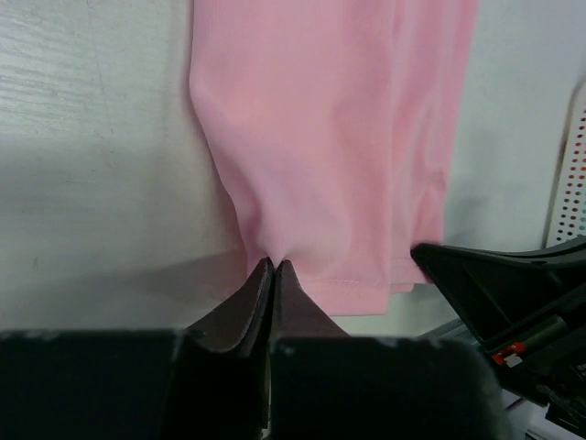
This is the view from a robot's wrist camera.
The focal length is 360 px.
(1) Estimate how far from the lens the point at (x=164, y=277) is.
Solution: Depth: 0.152 meters.
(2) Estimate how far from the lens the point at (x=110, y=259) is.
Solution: Depth: 0.136 meters.
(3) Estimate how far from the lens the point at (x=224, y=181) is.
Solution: Depth: 0.158 meters.
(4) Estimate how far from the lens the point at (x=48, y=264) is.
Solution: Depth: 0.123 meters.
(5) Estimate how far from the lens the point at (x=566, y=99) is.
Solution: Depth: 0.488 meters.
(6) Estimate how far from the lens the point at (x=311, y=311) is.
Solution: Depth: 0.090 meters.
